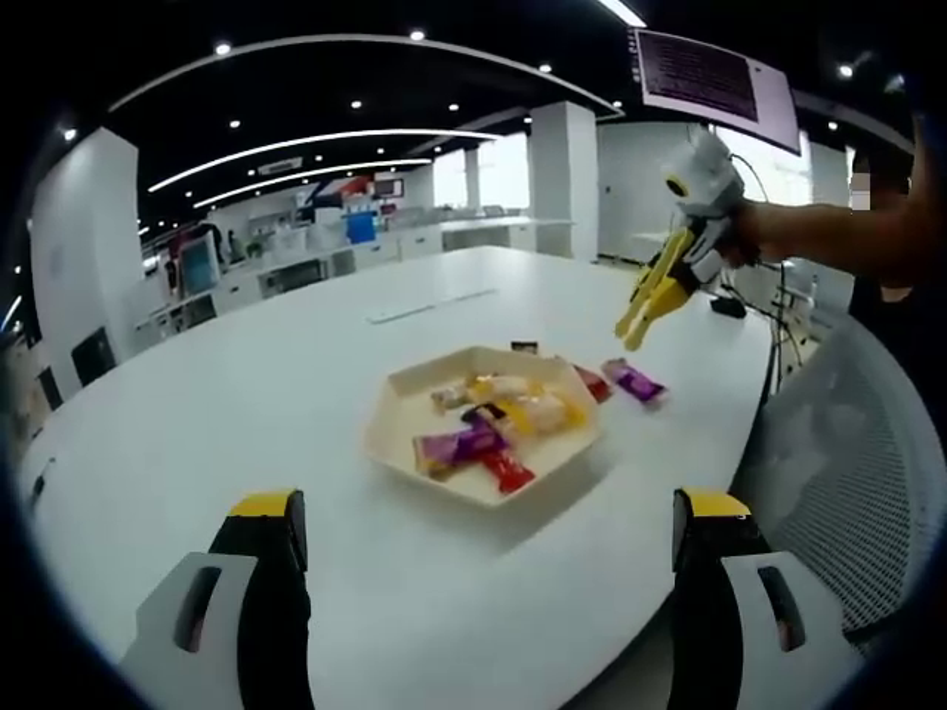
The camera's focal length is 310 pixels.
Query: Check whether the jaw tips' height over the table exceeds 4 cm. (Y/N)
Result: Y
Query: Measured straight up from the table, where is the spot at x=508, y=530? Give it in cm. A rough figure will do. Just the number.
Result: 0
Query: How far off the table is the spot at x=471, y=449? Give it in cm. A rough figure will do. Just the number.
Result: 2
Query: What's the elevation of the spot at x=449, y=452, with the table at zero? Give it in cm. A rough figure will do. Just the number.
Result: 2
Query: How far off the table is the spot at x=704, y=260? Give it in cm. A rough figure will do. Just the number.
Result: 16
